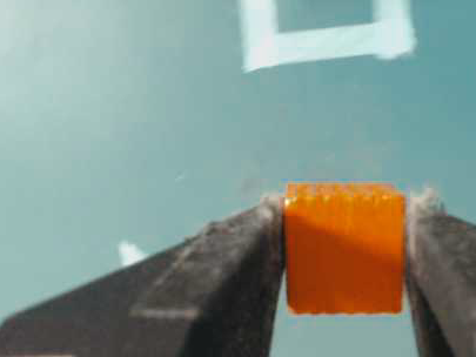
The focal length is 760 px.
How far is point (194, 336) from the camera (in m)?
0.09
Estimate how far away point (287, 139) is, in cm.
31.3
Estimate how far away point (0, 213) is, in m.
0.32
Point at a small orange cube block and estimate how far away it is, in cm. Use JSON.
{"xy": [343, 247], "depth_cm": 14.0}
